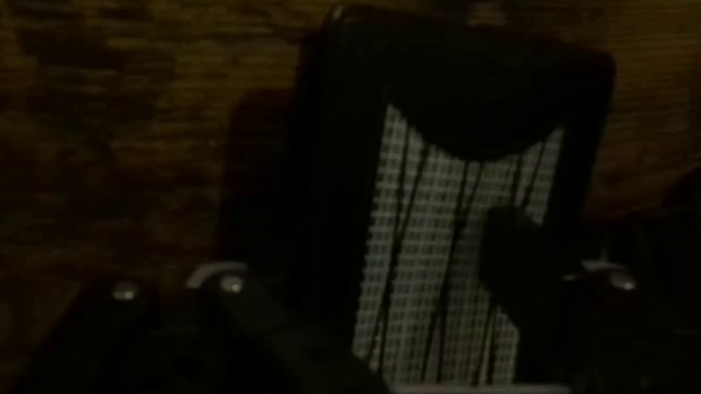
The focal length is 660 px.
(1) how far away is the wallet located at 433,225 from the camera in this shot
Solution: It's about 0.169 m away.
(2) What is the distance between the camera and pixel 696,205?
Solution: 0.189 m.
(3) How far does pixel 174,231 lie from the point of view of this shot?
Solution: 0.154 m, roughly.
(4) Estimate how far from the lens pixel 231,68 is.
Solution: 0.150 m or so.
(5) How far is pixel 60,147 from where the picture was taken?
Solution: About 0.137 m from the camera.
(6) the depth at pixel 394,56?
Solution: It's 0.151 m away.
(7) How far would I have to move to get from the wallet located at 433,225 to pixel 157,231 in a straight line?
Solution: The distance is about 0.068 m.
(8) How far away from the viewer does pixel 63,20 sit?
Solution: Somewhere near 0.131 m.
